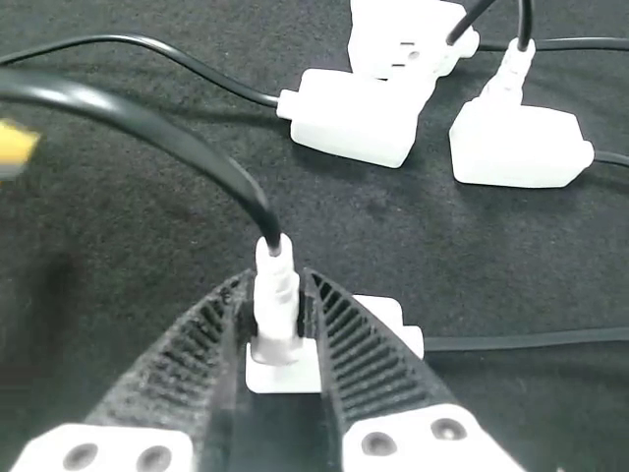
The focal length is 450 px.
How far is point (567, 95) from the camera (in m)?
0.21
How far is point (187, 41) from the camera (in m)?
0.20
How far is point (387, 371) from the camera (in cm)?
8.8
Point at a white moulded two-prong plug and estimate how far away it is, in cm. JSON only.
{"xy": [275, 324], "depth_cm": 11.2}
